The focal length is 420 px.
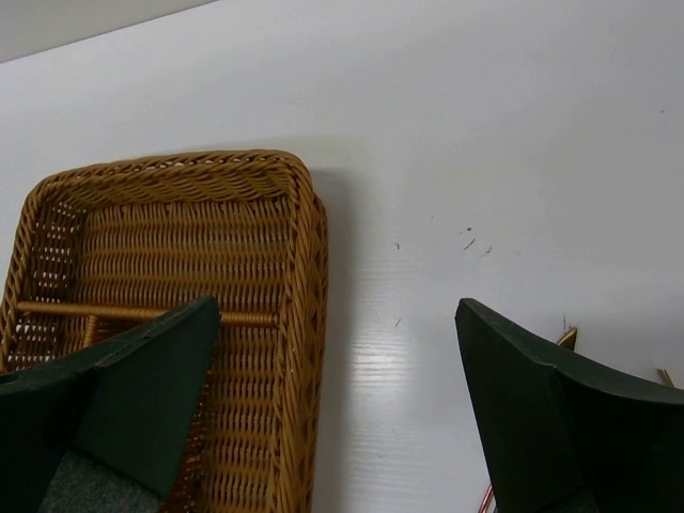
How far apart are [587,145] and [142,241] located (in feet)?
1.285

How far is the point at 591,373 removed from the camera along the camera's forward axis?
0.081 meters

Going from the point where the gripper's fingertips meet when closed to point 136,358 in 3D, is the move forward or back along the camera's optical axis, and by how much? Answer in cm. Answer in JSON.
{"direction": "back", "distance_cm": 5.5}

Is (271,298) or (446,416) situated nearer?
(446,416)

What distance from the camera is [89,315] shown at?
1.098ft

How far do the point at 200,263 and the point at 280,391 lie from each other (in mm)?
161

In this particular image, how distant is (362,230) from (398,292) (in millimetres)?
59

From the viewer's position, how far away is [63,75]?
1.671ft

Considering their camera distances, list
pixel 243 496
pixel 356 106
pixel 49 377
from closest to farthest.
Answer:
pixel 49 377, pixel 243 496, pixel 356 106

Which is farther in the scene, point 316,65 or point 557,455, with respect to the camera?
point 316,65

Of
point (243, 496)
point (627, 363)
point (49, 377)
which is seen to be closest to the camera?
point (49, 377)

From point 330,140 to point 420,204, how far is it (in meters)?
0.103

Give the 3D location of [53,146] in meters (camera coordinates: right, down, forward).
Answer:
(-0.348, -0.124, 0.485)

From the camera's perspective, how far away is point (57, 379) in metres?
0.075

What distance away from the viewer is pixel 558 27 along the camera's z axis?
334mm

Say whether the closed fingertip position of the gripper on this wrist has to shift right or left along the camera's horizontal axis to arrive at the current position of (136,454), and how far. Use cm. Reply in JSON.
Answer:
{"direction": "left", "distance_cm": 4.3}

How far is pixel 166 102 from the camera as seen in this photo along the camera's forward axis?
1.463ft

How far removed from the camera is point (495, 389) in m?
0.110

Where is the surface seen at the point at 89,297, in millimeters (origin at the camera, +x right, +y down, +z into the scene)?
(-254, 43, 403)

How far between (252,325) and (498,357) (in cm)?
21.9

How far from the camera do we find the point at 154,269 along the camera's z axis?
1.277ft

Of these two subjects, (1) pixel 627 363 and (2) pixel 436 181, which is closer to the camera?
(1) pixel 627 363

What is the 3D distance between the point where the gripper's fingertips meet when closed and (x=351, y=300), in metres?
0.187

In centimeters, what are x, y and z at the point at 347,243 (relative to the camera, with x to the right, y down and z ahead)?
(-0.3, -0.8, 34.7)

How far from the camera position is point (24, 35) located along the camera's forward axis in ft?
1.673

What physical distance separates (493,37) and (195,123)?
29.3 centimetres

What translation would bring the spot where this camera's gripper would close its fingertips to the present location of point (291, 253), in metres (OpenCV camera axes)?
(-0.036, -0.019, 0.143)
